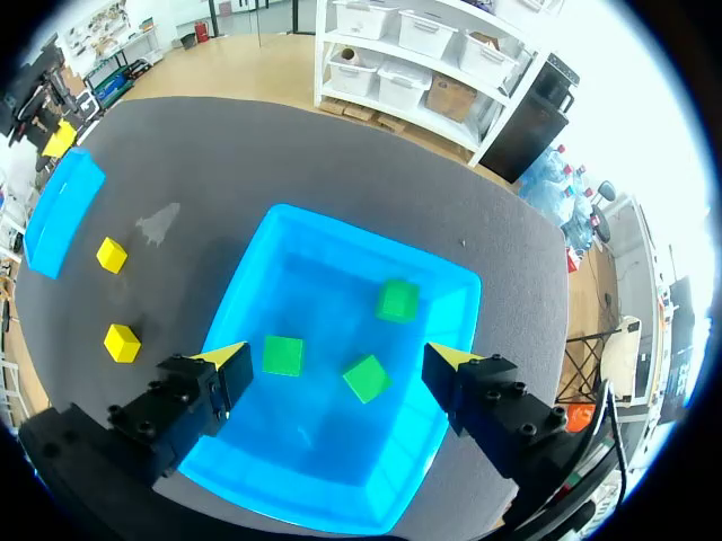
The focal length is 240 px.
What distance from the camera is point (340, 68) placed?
1022 mm

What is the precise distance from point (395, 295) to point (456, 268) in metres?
0.05

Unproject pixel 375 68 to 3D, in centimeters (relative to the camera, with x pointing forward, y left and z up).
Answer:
(97.6, -15.4, 107.4)

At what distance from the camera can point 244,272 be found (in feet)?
0.49

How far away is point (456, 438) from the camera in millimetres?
176

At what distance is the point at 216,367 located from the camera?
70 mm

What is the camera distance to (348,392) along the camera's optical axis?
0.608 feet

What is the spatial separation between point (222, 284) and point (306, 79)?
6.502 feet

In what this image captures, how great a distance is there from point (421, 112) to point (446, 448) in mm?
1545

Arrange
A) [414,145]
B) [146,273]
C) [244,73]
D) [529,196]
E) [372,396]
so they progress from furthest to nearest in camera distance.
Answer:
[244,73] > [529,196] > [414,145] > [146,273] > [372,396]

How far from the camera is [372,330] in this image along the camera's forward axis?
0.20 meters

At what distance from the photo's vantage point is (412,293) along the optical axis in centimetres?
18.9

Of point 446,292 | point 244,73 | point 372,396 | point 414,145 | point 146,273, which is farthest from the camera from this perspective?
point 244,73

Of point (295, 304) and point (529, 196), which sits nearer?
point (295, 304)

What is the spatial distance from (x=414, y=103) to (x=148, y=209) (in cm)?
136.0

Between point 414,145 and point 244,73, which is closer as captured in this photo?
point 414,145

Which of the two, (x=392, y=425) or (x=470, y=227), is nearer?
(x=392, y=425)

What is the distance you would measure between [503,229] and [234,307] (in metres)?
0.32

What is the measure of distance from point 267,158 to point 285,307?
190mm

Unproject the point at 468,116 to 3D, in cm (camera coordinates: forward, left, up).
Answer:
(119.6, -79.7, 96.5)

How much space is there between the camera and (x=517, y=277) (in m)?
0.24

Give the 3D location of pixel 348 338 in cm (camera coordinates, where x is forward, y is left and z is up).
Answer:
(20.2, -0.1, -6.6)

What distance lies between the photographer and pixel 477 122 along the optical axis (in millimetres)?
1204
